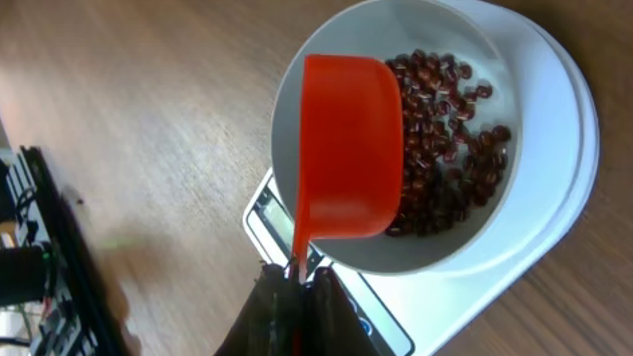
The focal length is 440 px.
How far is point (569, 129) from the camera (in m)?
0.185
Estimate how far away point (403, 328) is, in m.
0.241
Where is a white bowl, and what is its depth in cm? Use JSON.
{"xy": [397, 23], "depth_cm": 20.5}
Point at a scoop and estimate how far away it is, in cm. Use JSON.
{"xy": [350, 160], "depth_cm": 10.2}
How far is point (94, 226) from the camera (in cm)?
49.8
